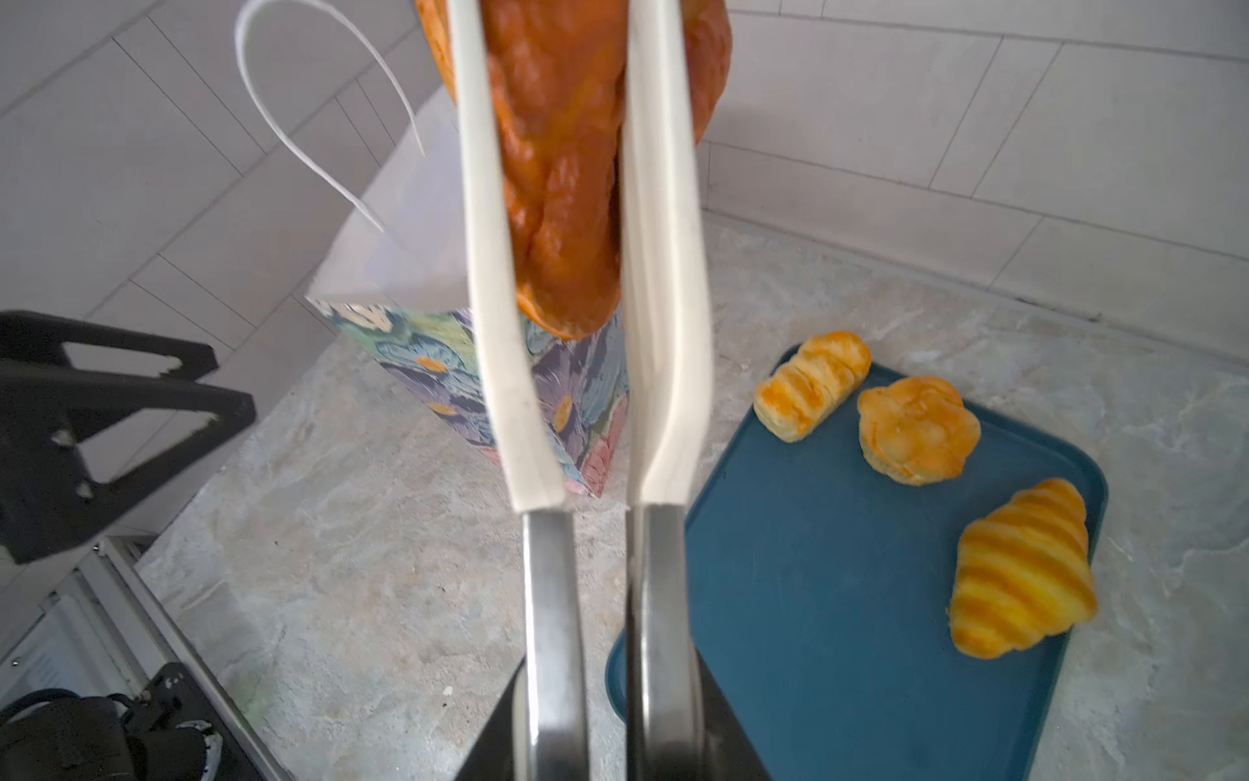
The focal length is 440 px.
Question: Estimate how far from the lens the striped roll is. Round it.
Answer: 16 inches.

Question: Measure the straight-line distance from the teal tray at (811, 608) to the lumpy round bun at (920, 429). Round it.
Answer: Roughly 6 inches.

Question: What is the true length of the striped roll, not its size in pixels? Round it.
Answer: About 5 inches.

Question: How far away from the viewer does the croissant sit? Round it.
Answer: Maybe 12 inches.

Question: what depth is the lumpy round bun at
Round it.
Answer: Close to 14 inches.

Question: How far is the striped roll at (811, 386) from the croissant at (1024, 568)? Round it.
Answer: roughly 7 inches

